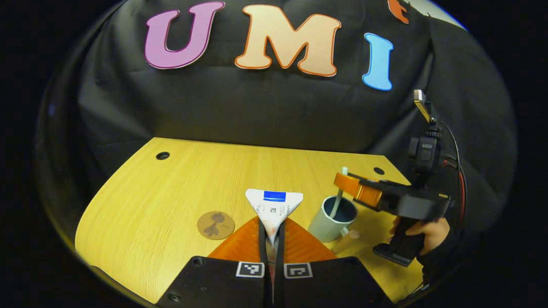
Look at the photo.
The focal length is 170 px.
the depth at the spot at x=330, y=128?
I'd say 25 in.
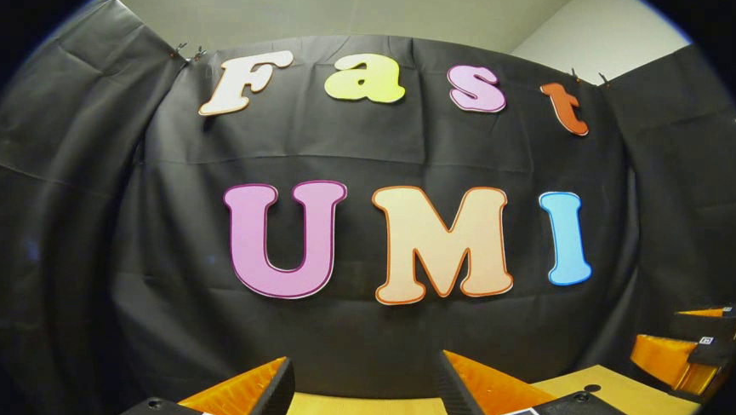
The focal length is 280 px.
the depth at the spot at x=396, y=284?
I'd say 23 in.
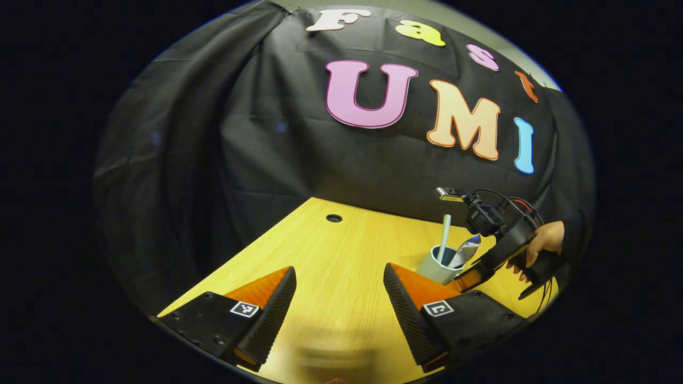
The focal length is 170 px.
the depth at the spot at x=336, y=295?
I'd say 10 in.
